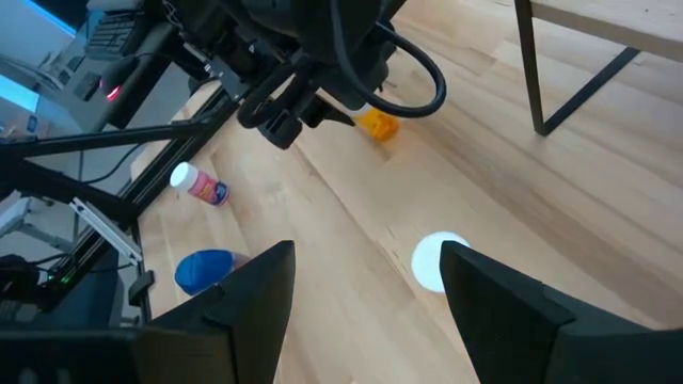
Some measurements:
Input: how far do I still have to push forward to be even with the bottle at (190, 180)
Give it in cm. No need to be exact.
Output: about 36 cm
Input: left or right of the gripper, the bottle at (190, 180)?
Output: left
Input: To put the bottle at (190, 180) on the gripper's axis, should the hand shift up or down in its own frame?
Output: down
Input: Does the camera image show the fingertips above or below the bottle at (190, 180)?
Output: below
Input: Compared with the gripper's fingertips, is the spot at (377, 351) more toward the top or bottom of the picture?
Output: bottom
